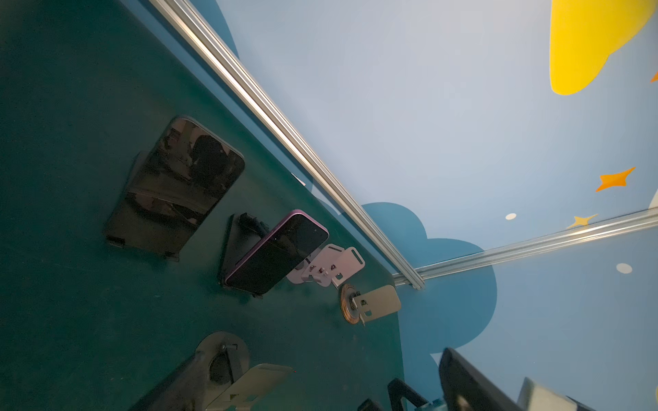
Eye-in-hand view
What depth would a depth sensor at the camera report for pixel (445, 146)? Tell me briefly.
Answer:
The scene depth at pixel (445, 146) is 48.1 centimeters.
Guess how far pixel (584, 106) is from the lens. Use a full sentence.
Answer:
From where the picture was taken, pixel (584, 106) is about 40.2 centimeters away.
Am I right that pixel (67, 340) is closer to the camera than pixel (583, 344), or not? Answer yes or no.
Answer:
yes
